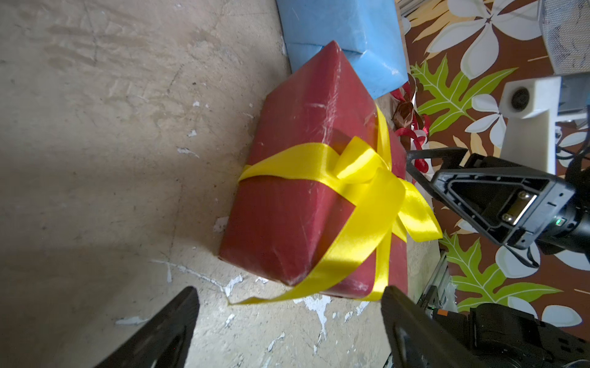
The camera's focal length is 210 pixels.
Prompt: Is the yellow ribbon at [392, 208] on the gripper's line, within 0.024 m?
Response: Nope.

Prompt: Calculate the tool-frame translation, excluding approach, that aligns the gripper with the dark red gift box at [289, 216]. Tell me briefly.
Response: You'd move 0.1 in left and 1.2 in up.

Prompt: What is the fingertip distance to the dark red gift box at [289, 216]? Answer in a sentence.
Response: From the end effector fingertips to the dark red gift box at [289, 216] it is 1.4 in.

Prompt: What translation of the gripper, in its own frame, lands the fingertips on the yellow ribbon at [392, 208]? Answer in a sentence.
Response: Move the gripper 2.1 in right, 1.0 in up and 1.2 in forward.

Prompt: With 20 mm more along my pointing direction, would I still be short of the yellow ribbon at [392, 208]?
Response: Yep.

